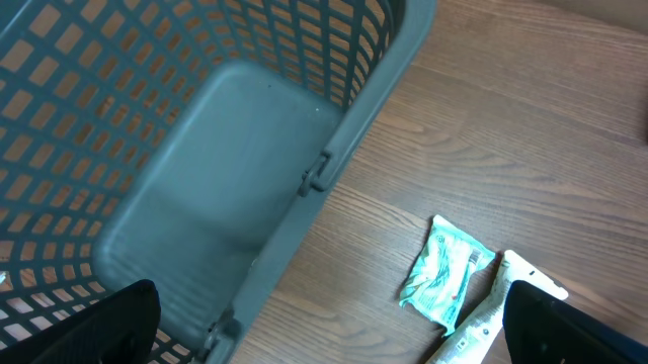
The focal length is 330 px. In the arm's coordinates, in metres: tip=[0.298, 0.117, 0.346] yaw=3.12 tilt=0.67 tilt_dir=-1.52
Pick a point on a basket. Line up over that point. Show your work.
Basket: at (233, 192)
Where the gripper would land: (338, 264)
Offset right in the picture ≈ -0.145 m
Offset up in the picture ≈ 0.095 m
Picture right, in the arm's axes = (cos(yaw), sin(yaw)) = (cos(3.12), sin(3.12)) = (-1.000, 0.022)
Picture up, in the arm's axes = (-sin(yaw), cos(yaw)) = (-0.022, -1.000)
Move = offset right * picture right + offset up * picture up = -0.145 * (-1.000, 0.022) + 0.095 * (-0.022, -1.000) = (0.143, -0.098) m
Target = tip + move = (0.298, 0.117) + (0.143, -0.098) = (0.441, 0.019) m
Length of the move = sqrt(0.143^2 + (-0.098)^2) = 0.173 m
Lined up before the move (within 0.02 m)? 0.173 >= 0.02, so no
